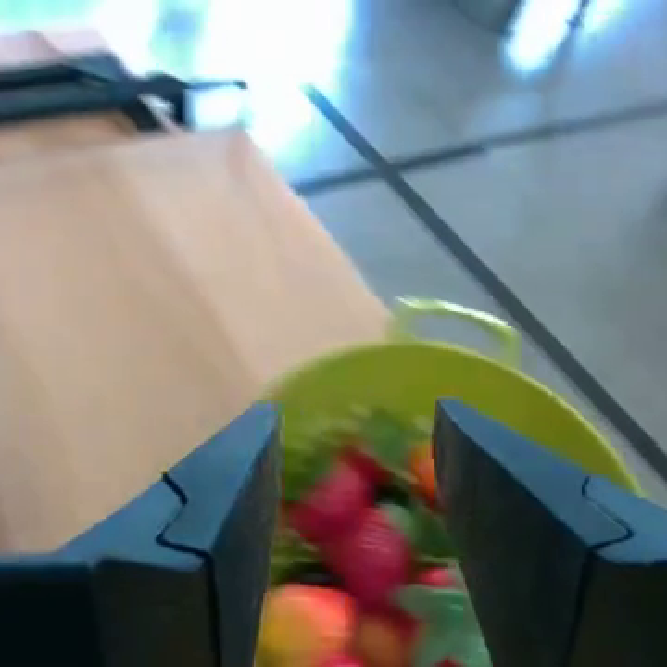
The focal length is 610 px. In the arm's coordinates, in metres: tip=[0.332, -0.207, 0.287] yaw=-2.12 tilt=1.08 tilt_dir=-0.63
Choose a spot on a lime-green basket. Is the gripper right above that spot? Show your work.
Lime-green basket: pixel (391, 377)
Spot straight below the gripper: (299, 596)
Gap right in the picture ≈ 0.035 m
Gap up in the picture ≈ 0.085 m
Picture right, in the arm's axes = (cos(yaw), sin(yaw)) = (cos(-2.12), sin(-2.12)) = (-0.522, -0.853)
Picture up, in the arm's axes = (-sin(yaw), cos(yaw)) = (0.853, -0.522)
Move = gap right * picture right + gap up * picture up = 0.035 * (-0.522, -0.853) + 0.085 * (0.853, -0.522) = (0.054, -0.074) m
Goal = tip + move = (0.332, -0.207) + (0.054, -0.074) = (0.386, -0.281) m
Length of the move = sqrt(0.054^2 + (-0.074)^2) = 0.092 m
Lined up (within 0.02 m)? 0.092 >= 0.02, so no
